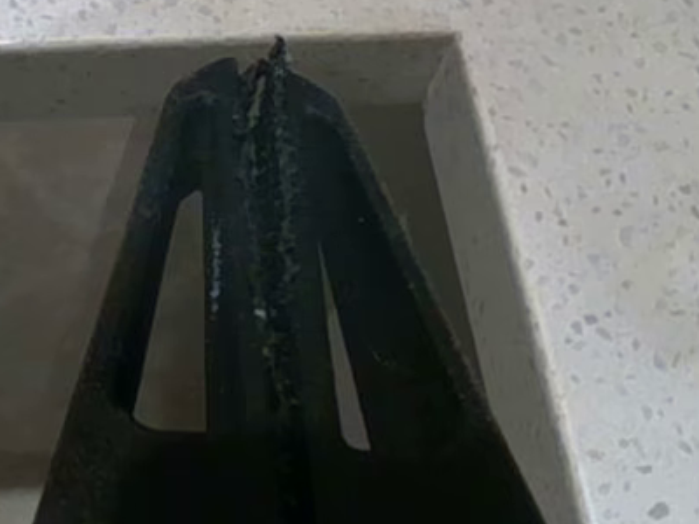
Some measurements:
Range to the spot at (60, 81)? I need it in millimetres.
The spot at (60, 81) sits 297 millimetres from the camera.
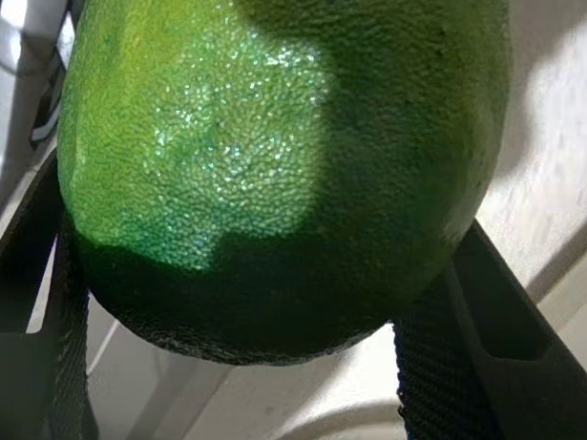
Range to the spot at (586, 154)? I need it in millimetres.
The spot at (586, 154) sits 301 millimetres from the camera.
